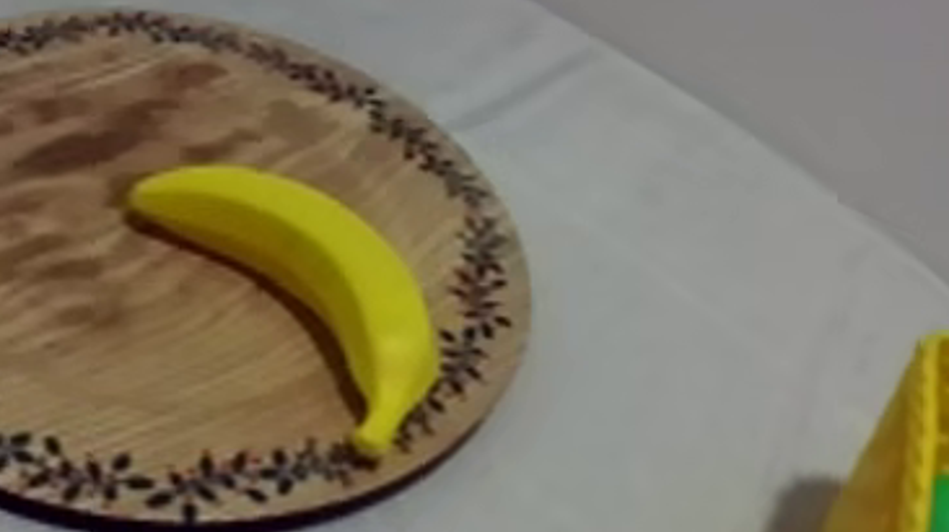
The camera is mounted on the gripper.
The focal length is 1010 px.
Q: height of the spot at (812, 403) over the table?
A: approx. 0mm
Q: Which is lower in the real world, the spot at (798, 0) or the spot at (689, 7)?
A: the spot at (689, 7)
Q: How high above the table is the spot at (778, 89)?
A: approx. 37mm
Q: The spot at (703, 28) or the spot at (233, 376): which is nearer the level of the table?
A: the spot at (233, 376)
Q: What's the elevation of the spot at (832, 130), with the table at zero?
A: approx. 35mm
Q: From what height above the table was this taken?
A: approx. 262mm
